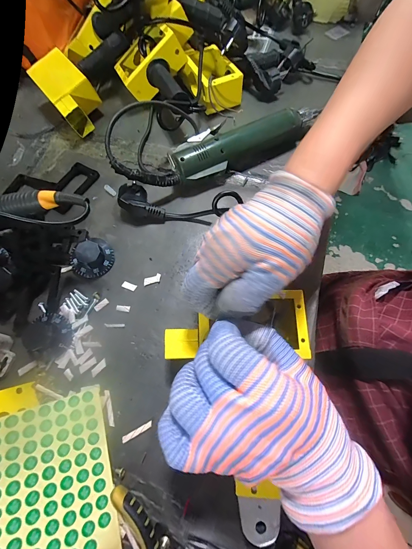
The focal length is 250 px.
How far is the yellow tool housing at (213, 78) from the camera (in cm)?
39.5
